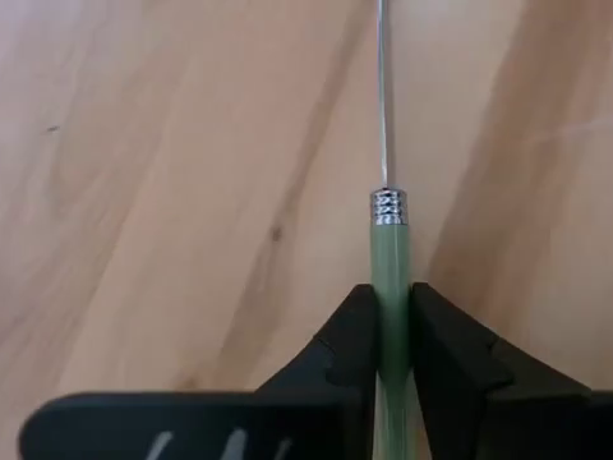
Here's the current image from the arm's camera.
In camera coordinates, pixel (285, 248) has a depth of 12cm.
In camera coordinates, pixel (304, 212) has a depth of 12cm.
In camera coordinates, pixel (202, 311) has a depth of 13cm.
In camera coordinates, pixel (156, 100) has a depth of 14cm.
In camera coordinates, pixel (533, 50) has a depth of 11cm.
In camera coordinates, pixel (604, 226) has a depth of 10cm.
